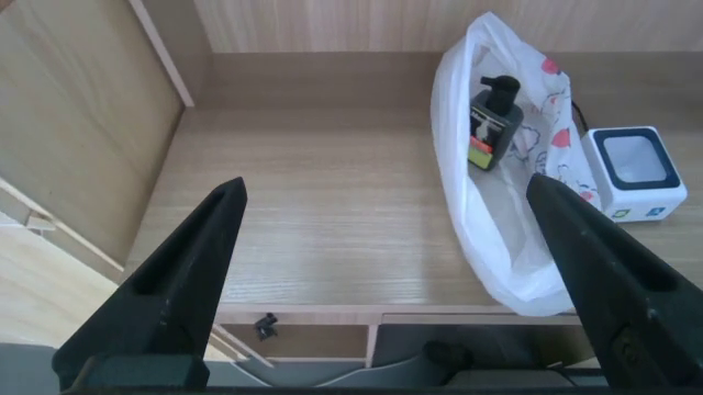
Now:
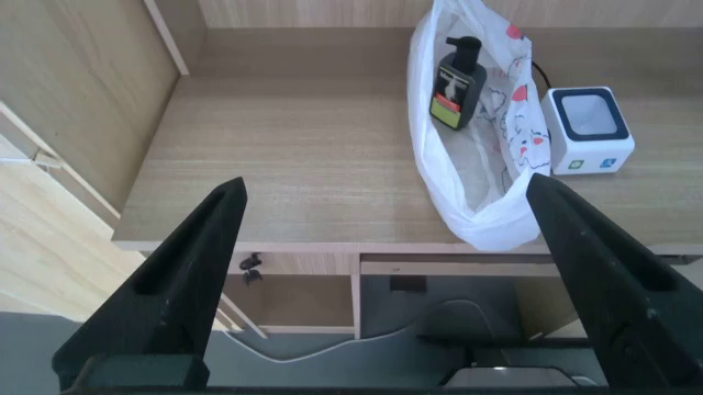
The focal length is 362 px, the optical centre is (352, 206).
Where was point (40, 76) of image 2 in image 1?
[31, 131]
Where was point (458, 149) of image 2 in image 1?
[489, 193]
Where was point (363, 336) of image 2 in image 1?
[374, 365]
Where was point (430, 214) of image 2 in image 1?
[461, 270]
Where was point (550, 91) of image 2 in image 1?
[591, 132]
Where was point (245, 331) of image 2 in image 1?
[251, 361]
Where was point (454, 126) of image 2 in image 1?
[484, 167]
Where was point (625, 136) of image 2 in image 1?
[676, 184]
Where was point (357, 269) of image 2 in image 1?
[377, 320]
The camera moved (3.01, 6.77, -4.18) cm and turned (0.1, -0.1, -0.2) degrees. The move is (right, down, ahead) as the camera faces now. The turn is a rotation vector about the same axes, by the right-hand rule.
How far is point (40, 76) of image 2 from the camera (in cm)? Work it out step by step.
Match in image 1: (31, 131)
Lens distortion: small
With the camera's turn undone = (31, 131) rotated by (-0.1, 0.1, 0.2) degrees = (33, 131)
Shift in y = 131 - 76 = 55 px
Pixels from centre = 131 - 206 = -75 px
Depth = (focal length * move down - pixels from centre * move ahead) / shift = (362 * 6.77 - (-75) * (-4.18)) / 55 = (2450.74 - 313.5) / 55 = 2137.24 / 55 = 38.9 cm
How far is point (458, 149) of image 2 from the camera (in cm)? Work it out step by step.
Match in image 1: (489, 193)
Lens distortion: small
With the camera's turn undone = (489, 193) rotated by (-0.1, 0.1, 0.2) degrees = (490, 194)
Shift in y = 194 - 149 = 45 px
Pixels from centre = 194 - 206 = -12 px
Depth = (focal length * move down - pixels from centre * move ahead) / shift = (362 * 6.77 - (-12) * (-4.18)) / 45 = (2450.74 - 50.16) / 45 = 2400.58 / 45 = 53.3 cm
